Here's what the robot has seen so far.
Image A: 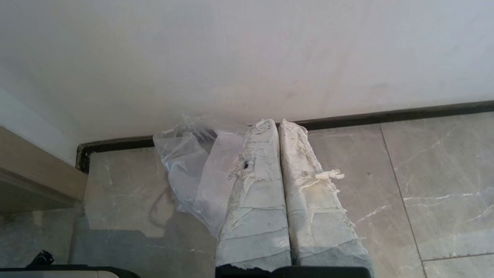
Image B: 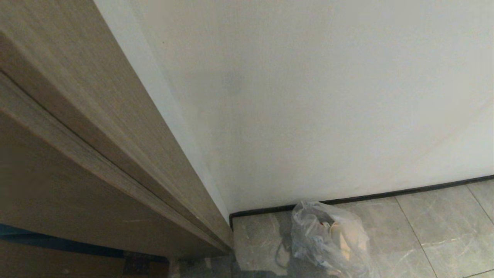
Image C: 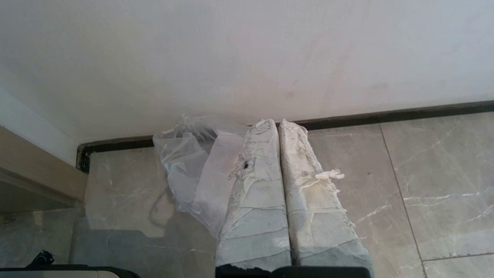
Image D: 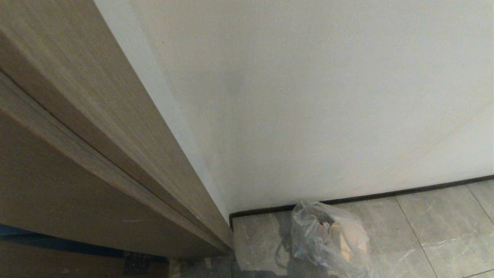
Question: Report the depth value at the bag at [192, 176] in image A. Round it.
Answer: The camera is separated from the bag at [192, 176] in image A by 53 cm.

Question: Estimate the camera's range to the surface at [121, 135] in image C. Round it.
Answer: The camera sees the surface at [121, 135] in image C at a depth of 77 cm.

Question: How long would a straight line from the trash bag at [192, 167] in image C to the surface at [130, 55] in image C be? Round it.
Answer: Measured in 3D, the distance from the trash bag at [192, 167] in image C to the surface at [130, 55] in image C is 23 cm.

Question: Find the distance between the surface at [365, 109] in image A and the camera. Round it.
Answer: The depth of the surface at [365, 109] in image A is 76 cm.

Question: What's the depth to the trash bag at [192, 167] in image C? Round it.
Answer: The trash bag at [192, 167] in image C appears at a camera distance of 55 cm.

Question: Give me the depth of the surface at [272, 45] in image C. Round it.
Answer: Along the camera's viewing axis, the surface at [272, 45] in image C is 52 cm out.

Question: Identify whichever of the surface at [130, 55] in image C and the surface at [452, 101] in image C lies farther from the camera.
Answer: Between the surface at [130, 55] in image C and the surface at [452, 101] in image C, the greater distance from the camera belongs to the surface at [452, 101] in image C.

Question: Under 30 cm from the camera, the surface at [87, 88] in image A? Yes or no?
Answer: No.

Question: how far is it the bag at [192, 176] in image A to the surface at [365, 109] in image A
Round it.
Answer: In the real scene, the bag at [192, 176] in image A and the surface at [365, 109] in image A are separated by 50 cm, point to point.

